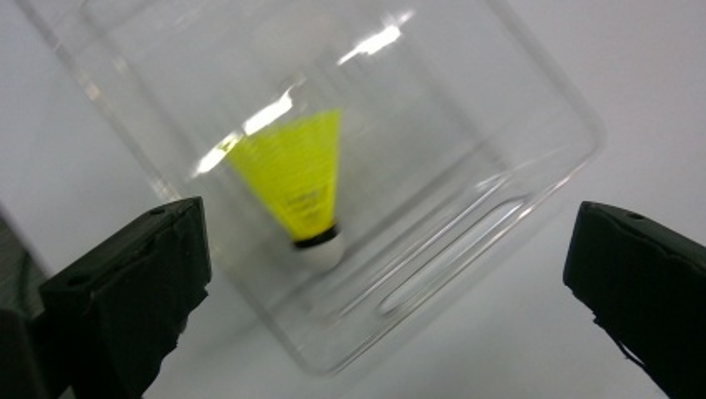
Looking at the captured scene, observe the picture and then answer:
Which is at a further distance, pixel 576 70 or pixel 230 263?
pixel 576 70

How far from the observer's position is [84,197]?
0.210m

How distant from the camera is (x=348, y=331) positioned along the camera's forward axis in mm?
212

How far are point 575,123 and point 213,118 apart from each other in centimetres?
22.6

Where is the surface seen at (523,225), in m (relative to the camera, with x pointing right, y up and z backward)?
(0.106, -0.016, -0.223)

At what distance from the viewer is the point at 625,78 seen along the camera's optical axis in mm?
234

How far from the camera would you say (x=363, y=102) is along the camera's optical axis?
22.2cm

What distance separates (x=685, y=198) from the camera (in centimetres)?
23.1

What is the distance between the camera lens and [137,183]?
0.697 feet

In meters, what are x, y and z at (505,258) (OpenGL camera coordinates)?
(0.093, -0.036, -0.221)

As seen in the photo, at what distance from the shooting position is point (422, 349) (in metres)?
0.214

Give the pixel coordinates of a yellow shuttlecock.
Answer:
[302,183]

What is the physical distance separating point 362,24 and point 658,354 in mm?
216

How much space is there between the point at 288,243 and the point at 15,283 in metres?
0.156

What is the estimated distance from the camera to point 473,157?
224 mm

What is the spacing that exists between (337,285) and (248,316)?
0.054m

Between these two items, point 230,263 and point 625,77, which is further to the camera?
point 625,77
